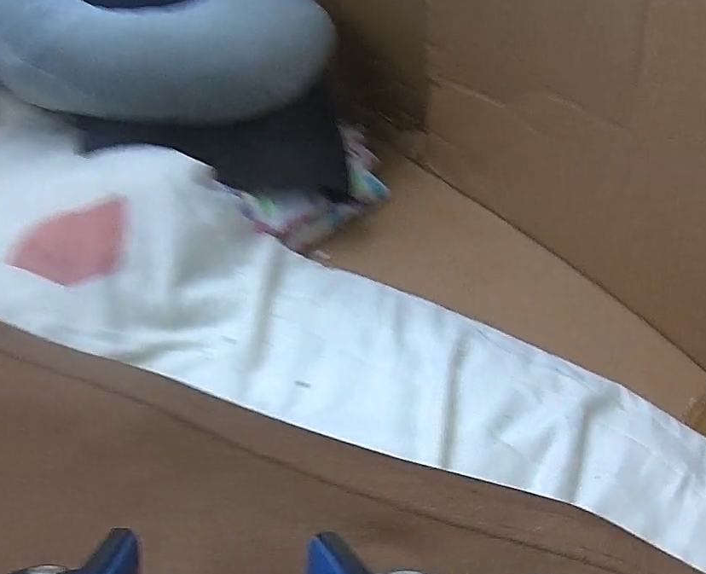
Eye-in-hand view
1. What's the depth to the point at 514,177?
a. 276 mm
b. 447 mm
b
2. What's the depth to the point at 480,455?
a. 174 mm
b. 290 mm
b
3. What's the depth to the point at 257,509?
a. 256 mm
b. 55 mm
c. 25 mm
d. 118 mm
a
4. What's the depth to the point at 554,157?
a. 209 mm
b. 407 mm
b
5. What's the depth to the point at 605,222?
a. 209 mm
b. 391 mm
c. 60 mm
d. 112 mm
b
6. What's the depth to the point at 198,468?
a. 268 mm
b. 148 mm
a
